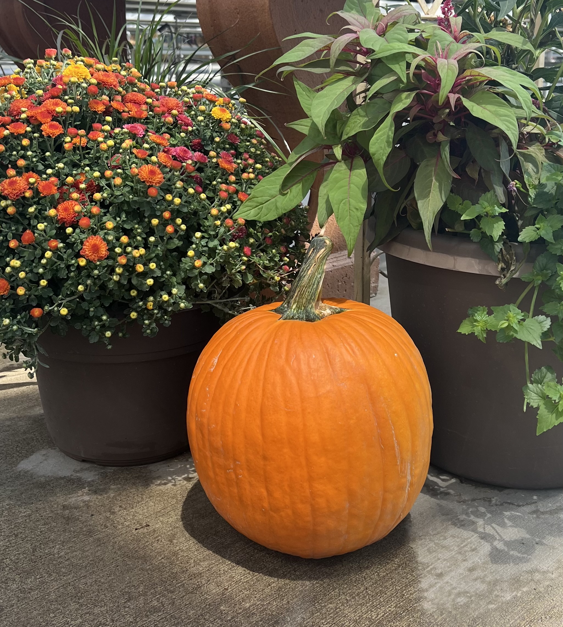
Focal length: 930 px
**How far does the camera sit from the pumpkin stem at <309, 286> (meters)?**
Close to 1.190 m.

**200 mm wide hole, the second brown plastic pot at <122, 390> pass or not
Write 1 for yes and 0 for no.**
0

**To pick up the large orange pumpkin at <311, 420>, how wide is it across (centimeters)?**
29.6 cm, roughly.

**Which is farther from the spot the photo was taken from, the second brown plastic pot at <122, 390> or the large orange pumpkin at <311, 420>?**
The second brown plastic pot is farther.

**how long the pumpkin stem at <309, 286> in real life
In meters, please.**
I make the pumpkin stem at <309, 286> about 0.113 m.

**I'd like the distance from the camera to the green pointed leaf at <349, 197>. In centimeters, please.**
118.7 cm.

